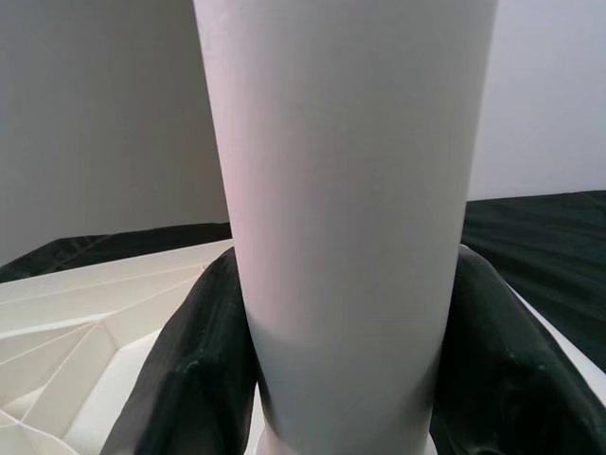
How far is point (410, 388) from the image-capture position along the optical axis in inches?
2.55

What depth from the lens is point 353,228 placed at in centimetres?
5.4

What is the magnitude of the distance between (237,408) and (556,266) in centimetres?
36.5

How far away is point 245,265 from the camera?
0.203 feet

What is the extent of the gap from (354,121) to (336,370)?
3.8 centimetres

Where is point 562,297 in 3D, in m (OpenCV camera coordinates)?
(0.200, 0.057, 0.295)

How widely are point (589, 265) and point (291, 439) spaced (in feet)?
1.19

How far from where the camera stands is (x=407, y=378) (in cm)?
6.3

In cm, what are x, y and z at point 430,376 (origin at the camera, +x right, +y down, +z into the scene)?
(2.2, 2.7, 6.7)

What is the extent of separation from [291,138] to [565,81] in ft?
1.55

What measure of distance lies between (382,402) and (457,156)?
0.136ft

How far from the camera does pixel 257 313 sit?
63 mm

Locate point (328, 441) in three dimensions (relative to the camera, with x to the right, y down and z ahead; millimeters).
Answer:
(4, 39, 68)

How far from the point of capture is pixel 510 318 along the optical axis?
0.194 feet

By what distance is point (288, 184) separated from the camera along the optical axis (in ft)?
0.18

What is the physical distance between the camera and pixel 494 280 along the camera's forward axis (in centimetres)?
6.7

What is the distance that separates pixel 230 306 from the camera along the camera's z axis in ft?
0.21
